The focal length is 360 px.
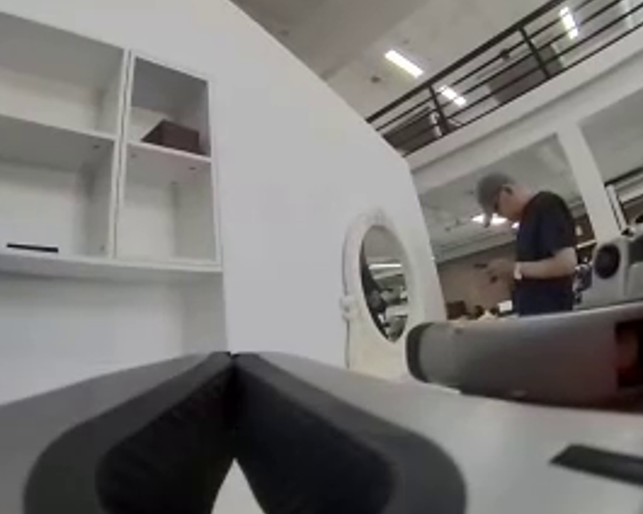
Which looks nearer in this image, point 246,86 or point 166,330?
point 166,330

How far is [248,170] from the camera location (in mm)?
1388

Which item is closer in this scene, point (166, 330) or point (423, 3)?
point (166, 330)

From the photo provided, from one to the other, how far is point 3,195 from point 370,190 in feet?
5.744

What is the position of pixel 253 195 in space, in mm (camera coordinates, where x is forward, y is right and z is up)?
(1377, -253, 234)

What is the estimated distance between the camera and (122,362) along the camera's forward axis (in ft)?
2.896

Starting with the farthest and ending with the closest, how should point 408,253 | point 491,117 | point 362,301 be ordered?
point 491,117
point 408,253
point 362,301

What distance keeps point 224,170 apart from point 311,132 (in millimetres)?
665

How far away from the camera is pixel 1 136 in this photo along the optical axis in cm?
60.6

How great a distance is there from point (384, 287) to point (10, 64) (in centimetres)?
179.2

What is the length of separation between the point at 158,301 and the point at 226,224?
380 mm

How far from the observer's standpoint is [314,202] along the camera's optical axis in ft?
5.408

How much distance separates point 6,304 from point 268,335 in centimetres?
83.5

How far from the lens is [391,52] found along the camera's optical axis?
583.8cm

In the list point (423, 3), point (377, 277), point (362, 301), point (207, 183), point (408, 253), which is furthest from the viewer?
point (423, 3)

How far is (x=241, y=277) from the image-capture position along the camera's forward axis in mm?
1248

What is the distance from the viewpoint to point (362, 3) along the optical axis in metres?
5.124

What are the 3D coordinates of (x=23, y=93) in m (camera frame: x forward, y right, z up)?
(0.742, -0.840, 0.457)

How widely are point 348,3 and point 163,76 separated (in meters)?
5.630

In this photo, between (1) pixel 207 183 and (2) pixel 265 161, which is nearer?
(1) pixel 207 183

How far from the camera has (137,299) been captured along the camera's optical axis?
37.23 inches

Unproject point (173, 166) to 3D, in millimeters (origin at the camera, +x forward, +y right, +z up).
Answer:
(929, -401, 248)

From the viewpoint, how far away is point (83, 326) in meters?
0.817
